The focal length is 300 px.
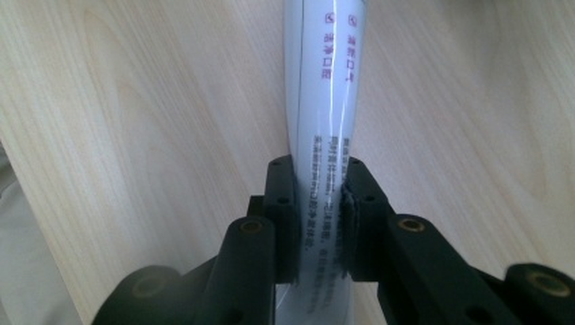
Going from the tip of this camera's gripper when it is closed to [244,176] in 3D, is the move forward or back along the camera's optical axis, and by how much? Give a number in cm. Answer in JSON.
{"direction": "forward", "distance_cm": 3.9}

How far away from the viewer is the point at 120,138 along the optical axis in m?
0.15

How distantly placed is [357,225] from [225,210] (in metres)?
0.09

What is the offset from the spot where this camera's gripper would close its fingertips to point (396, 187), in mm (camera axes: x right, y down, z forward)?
(47, 6, 37)

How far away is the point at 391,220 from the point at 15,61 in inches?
7.91

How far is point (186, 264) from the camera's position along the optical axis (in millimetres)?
152

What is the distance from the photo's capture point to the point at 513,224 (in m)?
0.15

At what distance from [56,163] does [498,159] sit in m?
0.23

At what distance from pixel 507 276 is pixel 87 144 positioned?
0.18 meters

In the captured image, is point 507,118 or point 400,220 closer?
point 400,220

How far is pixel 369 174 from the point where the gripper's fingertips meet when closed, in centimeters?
2.9

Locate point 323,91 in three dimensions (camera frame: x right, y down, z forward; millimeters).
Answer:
(9, -18, 76)

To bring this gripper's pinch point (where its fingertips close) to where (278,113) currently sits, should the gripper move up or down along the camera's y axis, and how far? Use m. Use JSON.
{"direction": "up", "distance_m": 0.032}

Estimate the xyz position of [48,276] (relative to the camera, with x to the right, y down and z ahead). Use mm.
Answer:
(-172, 83, 211)

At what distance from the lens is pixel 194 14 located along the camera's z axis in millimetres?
153

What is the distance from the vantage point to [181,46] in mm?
153

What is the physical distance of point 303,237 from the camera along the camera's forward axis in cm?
8.5

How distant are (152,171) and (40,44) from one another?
9.1cm

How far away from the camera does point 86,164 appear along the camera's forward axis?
0.15 m

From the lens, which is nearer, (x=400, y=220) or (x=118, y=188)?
(x=400, y=220)

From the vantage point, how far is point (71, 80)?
154 millimetres

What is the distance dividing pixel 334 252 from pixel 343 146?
3.1 centimetres

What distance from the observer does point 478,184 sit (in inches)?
5.81

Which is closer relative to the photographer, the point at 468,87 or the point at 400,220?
the point at 400,220

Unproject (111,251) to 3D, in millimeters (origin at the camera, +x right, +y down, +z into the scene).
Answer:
(-92, 47, 153)
